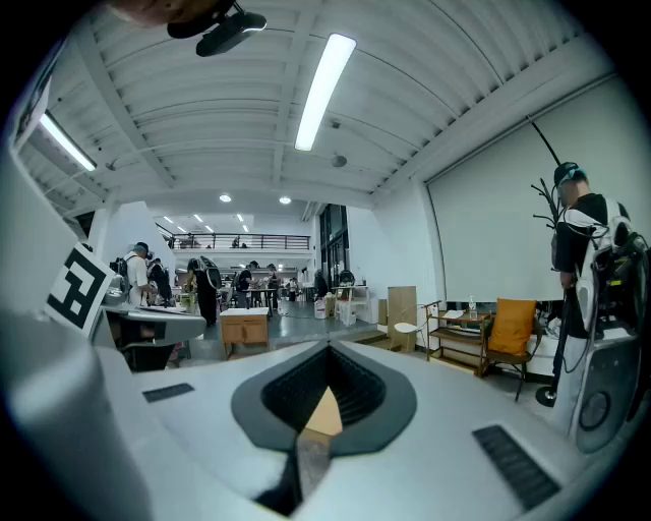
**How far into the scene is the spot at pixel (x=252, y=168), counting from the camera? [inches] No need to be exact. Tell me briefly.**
From the viewpoint of this photo, the spot at pixel (x=252, y=168) is 79 inches away.

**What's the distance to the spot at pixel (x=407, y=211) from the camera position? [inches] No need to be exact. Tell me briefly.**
Measured from the camera, the spot at pixel (x=407, y=211) is 88 inches away.

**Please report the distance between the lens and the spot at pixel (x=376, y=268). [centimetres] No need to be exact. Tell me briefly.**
In this image, the depth of the spot at pixel (x=376, y=268) is roughly 304 centimetres.

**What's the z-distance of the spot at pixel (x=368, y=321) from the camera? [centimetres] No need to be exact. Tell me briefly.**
The depth of the spot at pixel (x=368, y=321) is 291 centimetres.

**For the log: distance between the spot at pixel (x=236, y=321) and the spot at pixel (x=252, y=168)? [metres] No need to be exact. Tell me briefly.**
distance from the spot at pixel (x=236, y=321) to the spot at pixel (x=252, y=168) is roughly 2.23 metres

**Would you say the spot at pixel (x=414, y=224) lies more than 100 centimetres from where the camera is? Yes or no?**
Yes.

